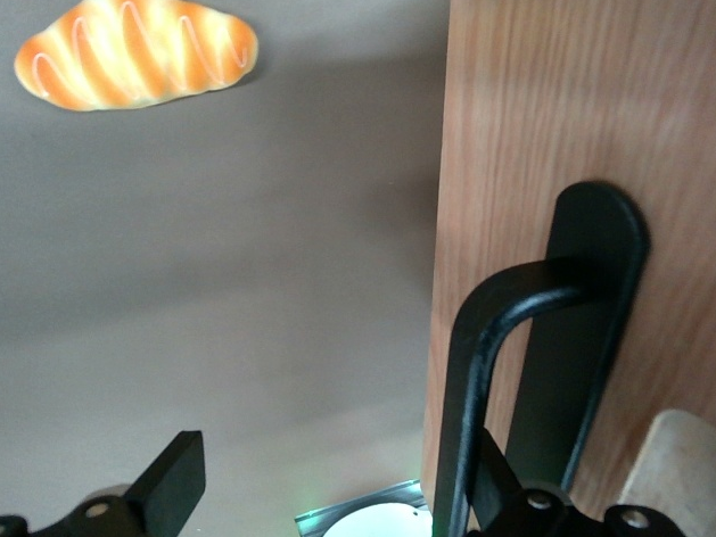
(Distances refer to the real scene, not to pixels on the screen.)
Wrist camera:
Straight-line distance, the spot at pixel column 134, row 407 to the spot at pixel column 81, row 131: 25.3 centimetres.
Relative to the camera, the spot at pixel column 328, row 398 sits at a depth of 46.6 centimetres.
The distance between the camera and the spot at pixel column 488, row 226 comes out to 16.9 centimetres.
Looking at the spot at pixel column 134, row 407 and the spot at pixel column 206, row 30, what sits nearer the lens is the spot at pixel column 206, row 30.
The range from the camera to the spot at pixel column 397, row 172 is 36.4 centimetres.
The spot at pixel column 328, row 398 and the spot at pixel column 206, row 30 sit about 35.0 centimetres from each other.
The z-distance from the camera to the spot at pixel column 142, row 170 is 31.7 centimetres.
